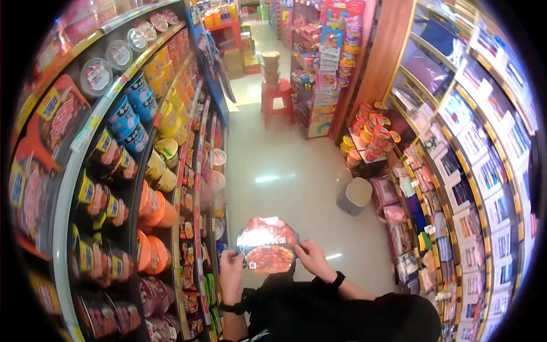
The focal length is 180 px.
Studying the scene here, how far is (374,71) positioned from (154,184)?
1.513 metres

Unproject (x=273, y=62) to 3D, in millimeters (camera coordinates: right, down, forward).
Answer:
(-24, -962, 1284)

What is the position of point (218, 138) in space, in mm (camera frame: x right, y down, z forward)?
(-564, -348, 1620)

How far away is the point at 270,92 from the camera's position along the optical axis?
151.2 cm

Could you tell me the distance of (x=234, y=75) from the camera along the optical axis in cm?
234.4

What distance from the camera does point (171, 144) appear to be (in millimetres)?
757

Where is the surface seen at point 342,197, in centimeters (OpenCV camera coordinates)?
(57.7, 20.5, 144.3)

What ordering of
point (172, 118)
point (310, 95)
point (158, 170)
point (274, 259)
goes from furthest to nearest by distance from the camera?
point (310, 95) > point (172, 118) > point (158, 170) > point (274, 259)

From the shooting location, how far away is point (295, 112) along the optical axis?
5.795 feet

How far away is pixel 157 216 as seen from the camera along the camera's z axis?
21.19 inches

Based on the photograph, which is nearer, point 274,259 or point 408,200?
point 274,259

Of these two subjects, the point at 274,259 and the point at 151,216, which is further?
the point at 151,216

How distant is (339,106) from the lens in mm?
1413

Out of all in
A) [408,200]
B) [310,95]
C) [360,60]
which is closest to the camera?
[360,60]

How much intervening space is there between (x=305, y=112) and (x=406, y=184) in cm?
113.0

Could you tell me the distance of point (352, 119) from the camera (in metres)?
1.386

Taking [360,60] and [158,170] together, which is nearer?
[158,170]

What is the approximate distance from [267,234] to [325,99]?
123.0cm

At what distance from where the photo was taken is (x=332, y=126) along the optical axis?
1.625 metres

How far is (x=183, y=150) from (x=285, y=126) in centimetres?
123.0

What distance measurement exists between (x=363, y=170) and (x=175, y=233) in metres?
1.541

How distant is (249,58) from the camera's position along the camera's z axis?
2.391m

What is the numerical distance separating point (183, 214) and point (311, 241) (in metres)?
0.673
